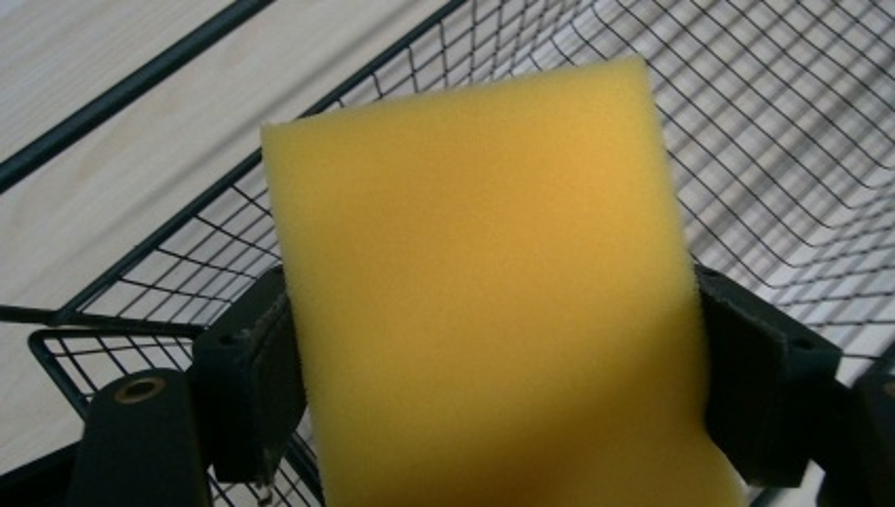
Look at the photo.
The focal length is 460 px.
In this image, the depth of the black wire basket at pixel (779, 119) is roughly 206 millimetres.
